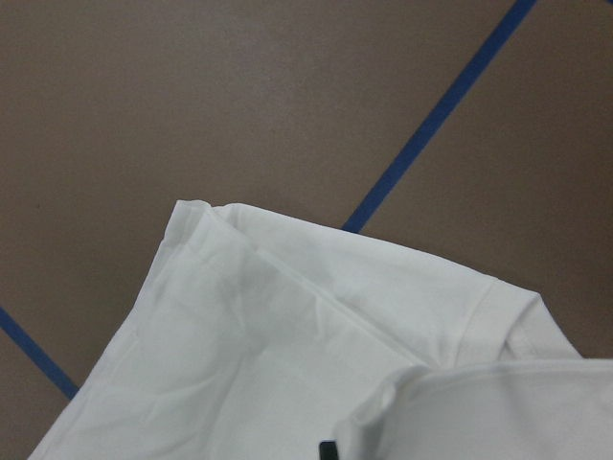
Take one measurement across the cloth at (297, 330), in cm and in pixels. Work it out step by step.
Physical span ≈ 25.8 cm
Endpoints: (119, 330), (558, 330)
Apparent span = 558 − 119 = 439 px
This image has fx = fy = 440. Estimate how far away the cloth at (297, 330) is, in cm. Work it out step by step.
Depth = focal length × physical span ÷ apparent span = 440 × 25.8 ÷ 439 = 25.9 cm
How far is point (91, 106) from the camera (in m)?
0.32
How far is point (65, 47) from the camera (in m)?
0.33
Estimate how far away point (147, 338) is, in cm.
27.9
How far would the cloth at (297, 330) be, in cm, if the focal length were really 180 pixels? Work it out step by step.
Depth = focal length × physical span ÷ apparent span = 180 × 25.8 ÷ 439 = 10.6 cm
